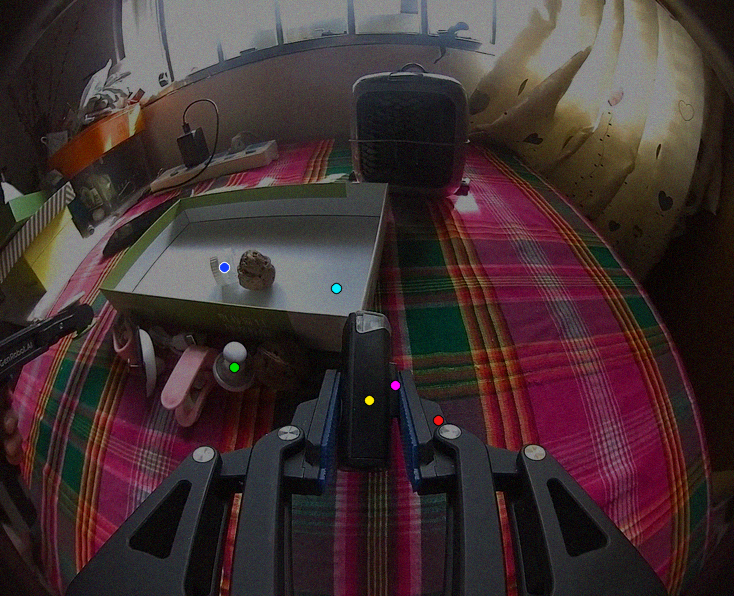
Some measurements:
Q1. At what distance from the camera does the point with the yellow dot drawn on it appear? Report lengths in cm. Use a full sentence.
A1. The z-distance from the camera to the point with the yellow dot drawn on it is 10.1 cm.

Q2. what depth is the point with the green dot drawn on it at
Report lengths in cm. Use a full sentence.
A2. The camera sees the point with the green dot drawn on it at a depth of 13.7 cm.

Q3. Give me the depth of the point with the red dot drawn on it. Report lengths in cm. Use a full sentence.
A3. In camera coordinates, the point with the red dot drawn on it has a depth of 8.4 cm.

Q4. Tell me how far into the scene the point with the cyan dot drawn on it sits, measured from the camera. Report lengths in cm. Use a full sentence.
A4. From the viewpoint of this photo, the point with the cyan dot drawn on it is 19.7 cm away.

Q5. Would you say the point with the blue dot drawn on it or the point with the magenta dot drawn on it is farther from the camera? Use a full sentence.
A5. Comparing how far the point with the blue dot drawn on it and the point with the magenta dot drawn on it are from the camera, the farther is the point with the blue dot drawn on it.

